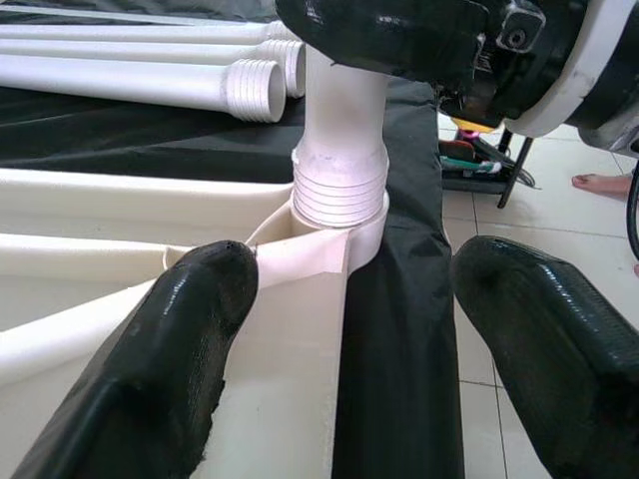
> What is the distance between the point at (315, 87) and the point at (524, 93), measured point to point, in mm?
Straight line: 91 mm.
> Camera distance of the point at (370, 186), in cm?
The camera is 22 cm from the point at (370, 186).
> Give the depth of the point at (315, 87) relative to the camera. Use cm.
About 18 cm.
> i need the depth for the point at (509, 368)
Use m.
Approximately 0.08 m.
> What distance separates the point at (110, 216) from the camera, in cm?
Looks like 28 cm.
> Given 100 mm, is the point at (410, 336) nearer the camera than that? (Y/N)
N
